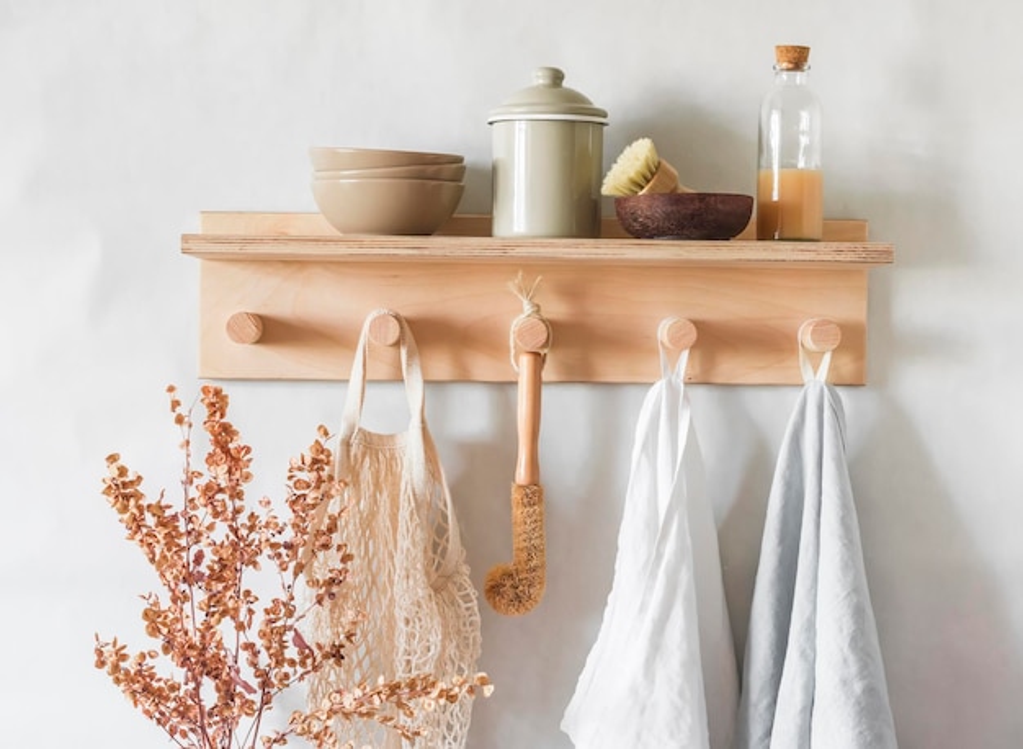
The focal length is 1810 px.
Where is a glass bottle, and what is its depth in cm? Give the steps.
Position in the image: (790, 152)
Edges: (790, 239), (791, 46)
Size in the image = sqrt((791 - 790)^2 + (239 - 46)^2) = 193 px
True size: about 17.2 cm
Depth = focal length * true size / size in the image = 1810 * 17.2 / 193 = 161.3 cm
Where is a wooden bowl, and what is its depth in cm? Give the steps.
Position in the image: (683, 215)
Edges: (618, 215), (752, 213)
Size in the image = sqrt((752 - 618)^2 + (215 - 213)^2) = 134 px
True size: about 11.5 cm
Depth = focal length * true size / size in the image = 1810 * 11.5 / 134 = 155.3 cm
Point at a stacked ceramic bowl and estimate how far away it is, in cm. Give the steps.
Position in the image: (386, 188)
Edges: (312, 185), (461, 192)
Size in the image = sqrt((461 - 312)^2 + (192 - 185)^2) = 149 px
True size: about 12.9 cm
Depth = focal length * true size / size in the image = 1810 * 12.9 / 149 = 156.7 cm
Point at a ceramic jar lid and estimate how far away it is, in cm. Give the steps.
Position in the image: (548, 102)
Edges: (494, 110), (605, 110)
Size in the image = 605 - 494 = 111 px
True size: about 9.7 cm
Depth = focal length * true size / size in the image = 1810 * 9.7 / 111 = 158.2 cm
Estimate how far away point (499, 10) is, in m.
1.678
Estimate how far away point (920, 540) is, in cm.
170.5
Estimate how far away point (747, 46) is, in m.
1.682
